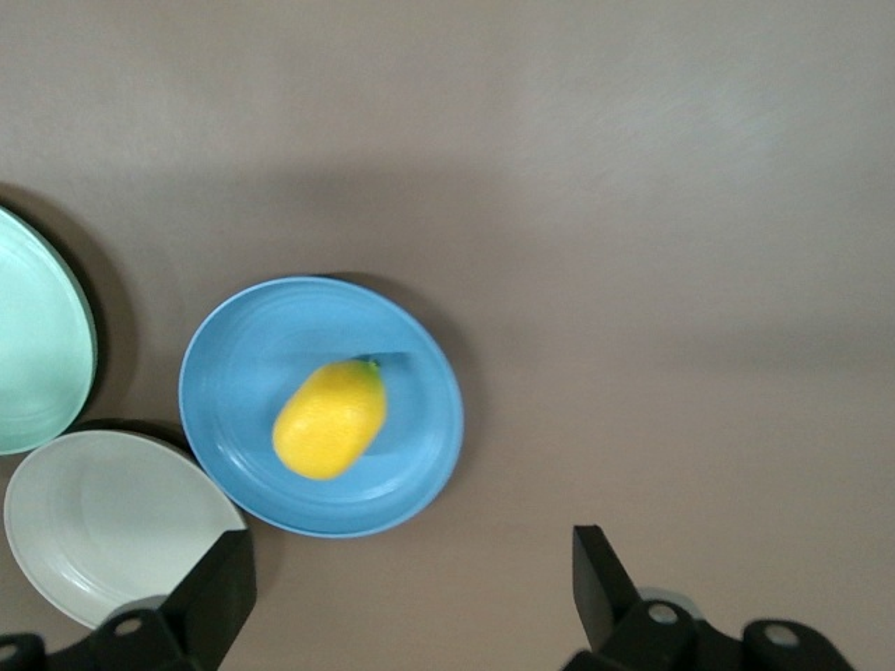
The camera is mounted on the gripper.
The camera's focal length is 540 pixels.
the lemon len (mm):
85
breadth of the lemon (mm):
58
estimated depth of the lemon (mm):
331
the blue plate seen at [256, 348]_width (mm):
196
depth at the blue plate seen at [256, 348] (mm):
378
